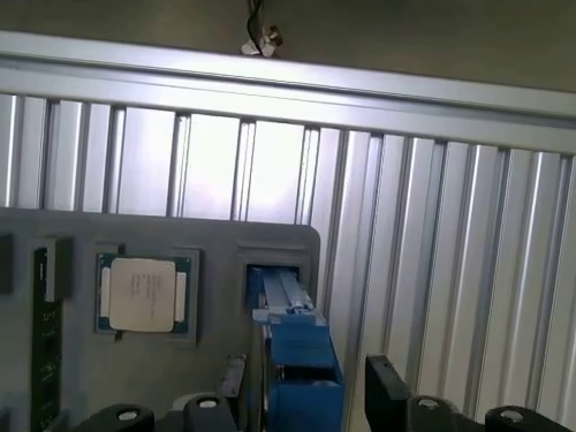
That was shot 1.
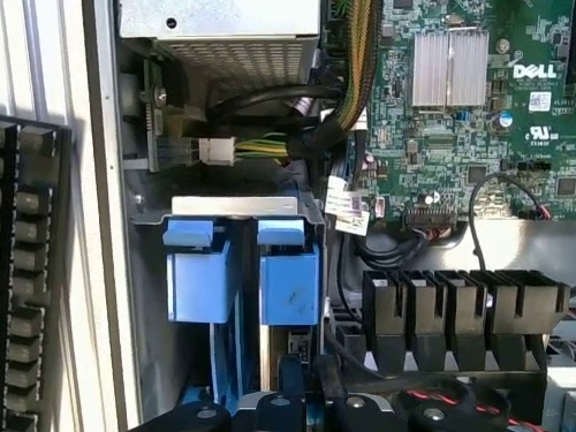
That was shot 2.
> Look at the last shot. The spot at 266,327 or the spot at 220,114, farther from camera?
the spot at 220,114
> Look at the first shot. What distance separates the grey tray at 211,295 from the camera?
10.6 inches
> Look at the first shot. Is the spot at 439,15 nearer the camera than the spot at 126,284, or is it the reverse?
the spot at 126,284
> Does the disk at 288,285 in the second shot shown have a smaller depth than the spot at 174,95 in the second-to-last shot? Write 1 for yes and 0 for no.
1
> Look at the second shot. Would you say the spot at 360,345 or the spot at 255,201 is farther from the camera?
the spot at 360,345
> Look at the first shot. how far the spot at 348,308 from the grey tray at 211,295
3.3 inches
